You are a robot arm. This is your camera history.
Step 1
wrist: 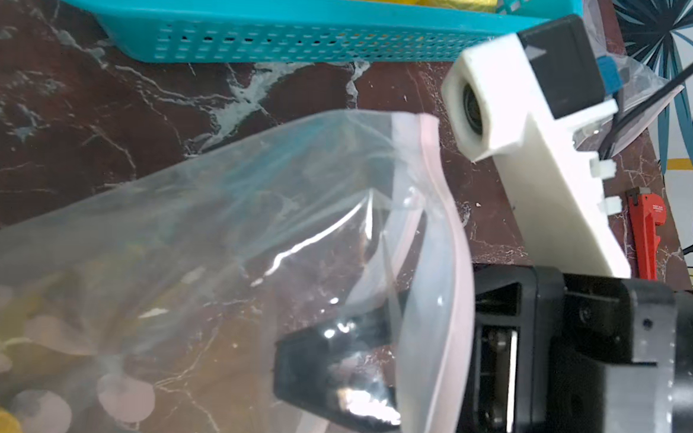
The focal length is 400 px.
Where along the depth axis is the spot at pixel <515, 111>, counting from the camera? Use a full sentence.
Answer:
The z-distance from the camera to the spot at pixel <515, 111> is 12.6 centimetres.
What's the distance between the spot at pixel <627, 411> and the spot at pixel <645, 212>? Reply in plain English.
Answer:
Straight-line distance, the spot at pixel <627, 411> to the spot at pixel <645, 212>: 48.1 centimetres.
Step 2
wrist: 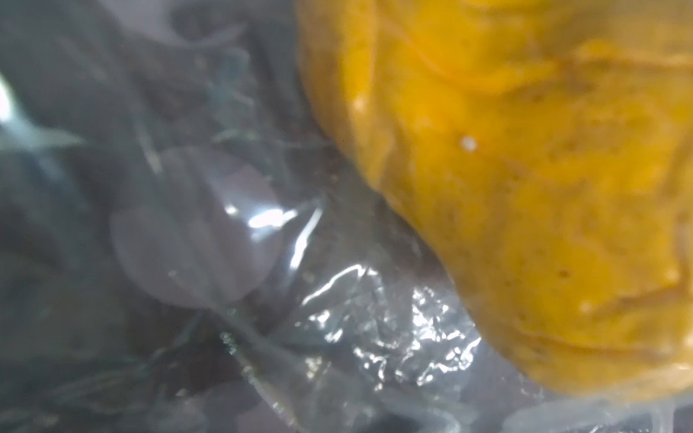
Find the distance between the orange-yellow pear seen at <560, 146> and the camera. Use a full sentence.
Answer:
From the viewpoint of this photo, the orange-yellow pear seen at <560, 146> is 4.5 centimetres away.
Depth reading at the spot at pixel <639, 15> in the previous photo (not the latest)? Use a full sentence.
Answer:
The distance from the camera to the spot at pixel <639, 15> in the previous photo (not the latest) is 54.9 centimetres.
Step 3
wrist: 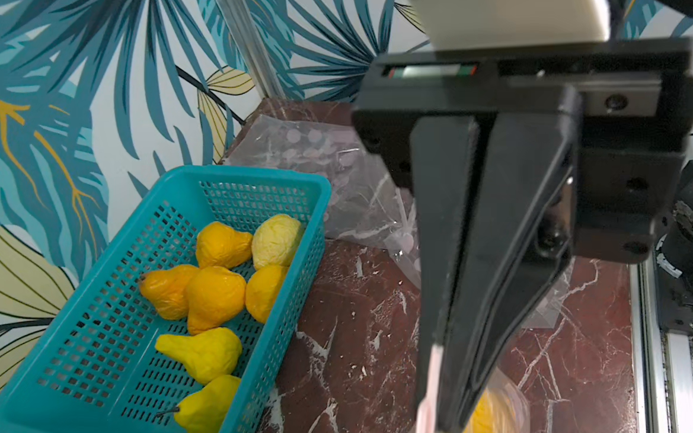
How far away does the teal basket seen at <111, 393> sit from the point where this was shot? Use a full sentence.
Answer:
The camera sees the teal basket seen at <111, 393> at a depth of 53.9 centimetres.
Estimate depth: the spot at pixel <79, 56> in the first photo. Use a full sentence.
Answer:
Seen from the camera, the spot at pixel <79, 56> in the first photo lies at a depth of 26.4 centimetres.
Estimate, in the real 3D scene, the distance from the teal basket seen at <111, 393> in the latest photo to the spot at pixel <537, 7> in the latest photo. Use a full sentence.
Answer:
The teal basket seen at <111, 393> in the latest photo and the spot at pixel <537, 7> in the latest photo are 60.9 centimetres apart.
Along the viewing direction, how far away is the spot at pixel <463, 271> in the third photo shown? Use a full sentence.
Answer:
Measured from the camera, the spot at pixel <463, 271> in the third photo shown is 10.1 centimetres away.
